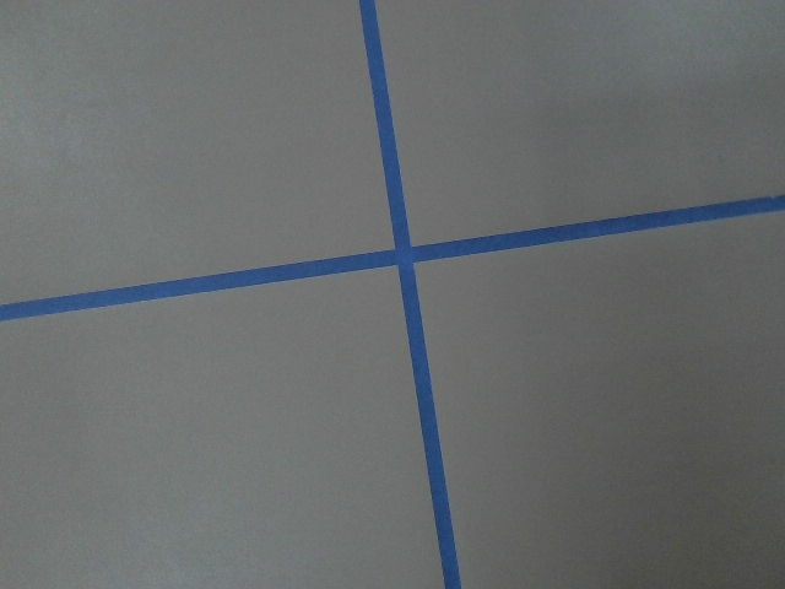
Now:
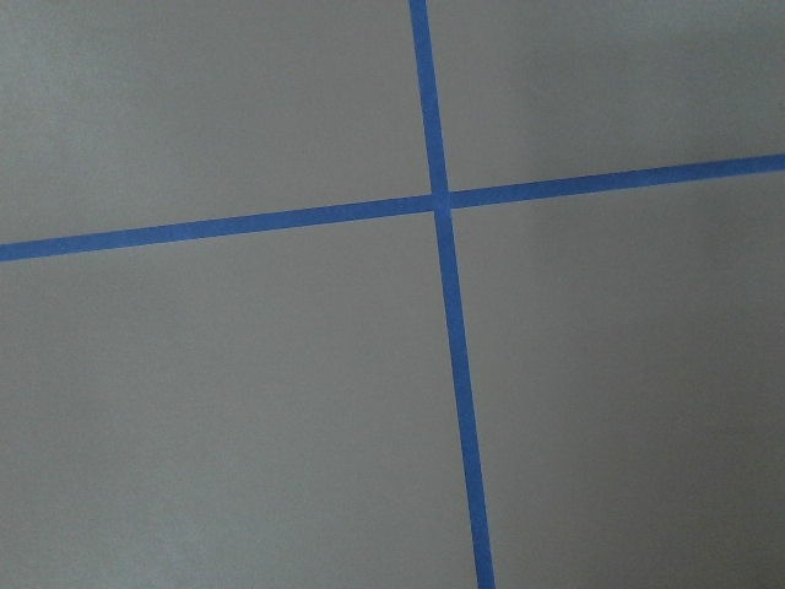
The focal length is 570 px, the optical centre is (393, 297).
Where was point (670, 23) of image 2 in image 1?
[613, 85]
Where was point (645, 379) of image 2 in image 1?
[601, 418]
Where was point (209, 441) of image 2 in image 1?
[191, 486]
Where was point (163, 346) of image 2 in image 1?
[147, 398]
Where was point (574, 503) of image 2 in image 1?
[538, 538]
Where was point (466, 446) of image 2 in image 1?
[434, 485]
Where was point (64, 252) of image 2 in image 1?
[53, 311]
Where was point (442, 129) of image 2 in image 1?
[403, 189]
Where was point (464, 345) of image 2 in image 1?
[429, 390]
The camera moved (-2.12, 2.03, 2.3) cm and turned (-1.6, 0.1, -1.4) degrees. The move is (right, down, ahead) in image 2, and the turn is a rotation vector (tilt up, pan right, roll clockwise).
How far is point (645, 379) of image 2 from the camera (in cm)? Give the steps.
Match in image 1: (601, 418)
Lens distortion: small
With the camera's turn undone = (601, 418) rotated by (1.6, -0.1, 1.4) degrees = (596, 406)
Shift in x = 596 - 645 = -49 px
Pixels from centre = 596 - 393 = 203 px
Depth = (focal length * move right - pixels from centre * move ahead) / shift = (570 * (-2.12) - 203 * 2.3) / (-49) = (-1208.4 - 466.9) / (-49) = -1675.3 / (-49) = 34.2 cm
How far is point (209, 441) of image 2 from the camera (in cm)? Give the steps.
Match in image 1: (191, 486)
Lens distortion: small
With the camera's turn undone = (191, 486) rotated by (1.6, -0.1, 1.4) degrees = (187, 464)
Shift in y = 464 - 441 = 23 px
Pixels from centre = 464 - 297 = 167 px
Depth = (focal length * move down - pixels from centre * move ahead) / shift = (570 * 2.03 - 167 * 2.3) / 23 = (1157.1 - 384.1) / 23 = 773 / 23 = 33.6 cm
